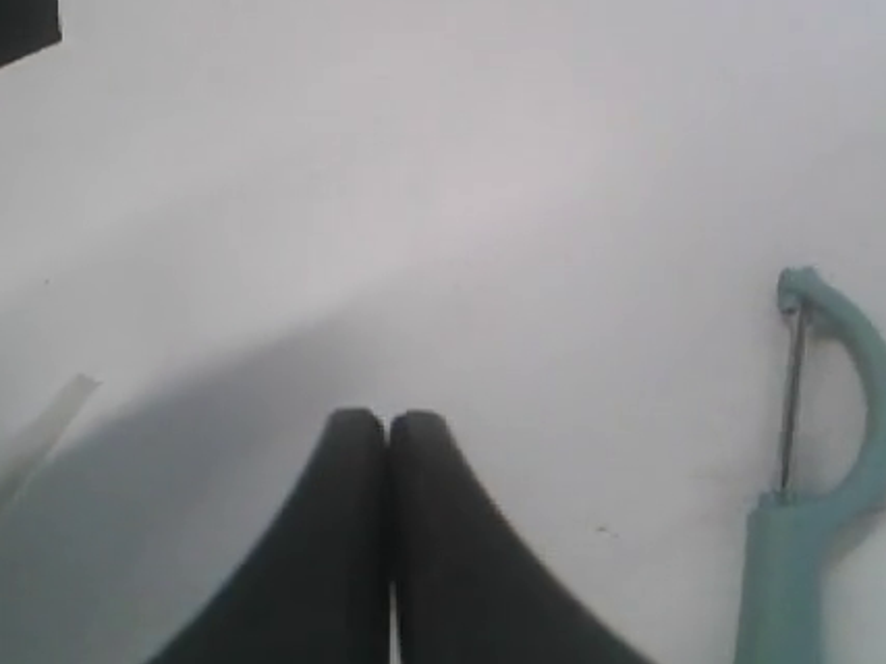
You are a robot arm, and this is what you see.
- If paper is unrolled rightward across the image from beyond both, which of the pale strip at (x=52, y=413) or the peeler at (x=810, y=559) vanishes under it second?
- the peeler
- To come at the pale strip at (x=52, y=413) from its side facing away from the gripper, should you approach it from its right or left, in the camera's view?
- left
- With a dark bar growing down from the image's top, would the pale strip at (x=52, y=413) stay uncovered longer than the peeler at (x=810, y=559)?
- no
